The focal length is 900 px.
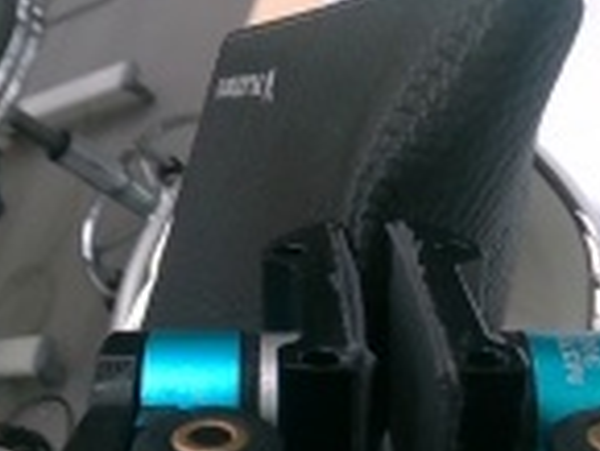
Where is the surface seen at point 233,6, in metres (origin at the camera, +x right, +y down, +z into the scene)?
(-0.133, -0.435, 1.834)

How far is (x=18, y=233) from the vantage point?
1.927 meters

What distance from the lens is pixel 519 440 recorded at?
8.4 cm

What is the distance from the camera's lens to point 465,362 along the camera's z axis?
84 millimetres

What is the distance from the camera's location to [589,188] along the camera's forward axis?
11.84 inches

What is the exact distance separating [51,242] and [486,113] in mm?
1779

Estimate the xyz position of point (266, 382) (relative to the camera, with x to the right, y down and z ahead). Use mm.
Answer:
(-3, 16, 88)

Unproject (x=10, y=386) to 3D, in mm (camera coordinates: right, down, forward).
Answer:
(-550, 308, 1677)

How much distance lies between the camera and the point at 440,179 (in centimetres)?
13.3

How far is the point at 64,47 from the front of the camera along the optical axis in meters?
2.220

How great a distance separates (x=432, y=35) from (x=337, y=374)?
7.4 cm

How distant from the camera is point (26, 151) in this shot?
2.076m

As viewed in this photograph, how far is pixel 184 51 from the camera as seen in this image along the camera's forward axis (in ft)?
6.133

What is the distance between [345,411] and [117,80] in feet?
5.911

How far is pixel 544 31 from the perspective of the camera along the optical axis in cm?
14.1
